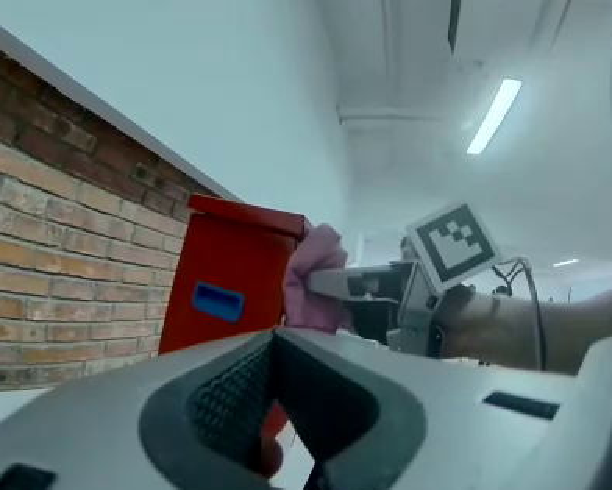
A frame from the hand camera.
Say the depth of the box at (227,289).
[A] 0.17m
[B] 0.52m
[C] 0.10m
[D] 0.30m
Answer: D
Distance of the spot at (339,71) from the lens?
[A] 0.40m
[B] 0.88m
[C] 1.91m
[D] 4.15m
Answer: C
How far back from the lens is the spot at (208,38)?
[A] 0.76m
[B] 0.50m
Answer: B
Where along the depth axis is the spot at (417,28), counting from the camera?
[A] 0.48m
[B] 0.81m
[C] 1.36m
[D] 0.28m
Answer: C
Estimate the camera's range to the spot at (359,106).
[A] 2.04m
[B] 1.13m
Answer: A
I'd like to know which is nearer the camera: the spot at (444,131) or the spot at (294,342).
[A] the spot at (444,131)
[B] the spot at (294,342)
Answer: B
